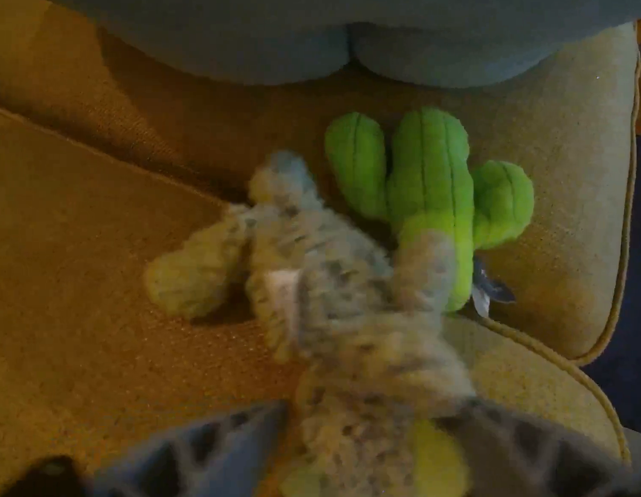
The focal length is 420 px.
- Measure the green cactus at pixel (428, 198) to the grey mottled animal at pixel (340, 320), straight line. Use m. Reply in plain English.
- The green cactus at pixel (428, 198) and the grey mottled animal at pixel (340, 320) sit about 0.091 meters from each other.
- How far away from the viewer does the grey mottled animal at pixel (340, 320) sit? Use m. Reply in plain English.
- The range from the camera to the grey mottled animal at pixel (340, 320) is 0.110 meters.
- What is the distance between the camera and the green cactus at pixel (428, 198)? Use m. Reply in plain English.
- The green cactus at pixel (428, 198) is at a depth of 0.179 meters.
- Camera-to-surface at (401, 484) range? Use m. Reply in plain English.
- Relative to the camera, the surface at (401, 484) sits at a depth of 0.101 meters.
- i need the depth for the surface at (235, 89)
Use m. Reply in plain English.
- The depth of the surface at (235, 89) is 0.246 meters.
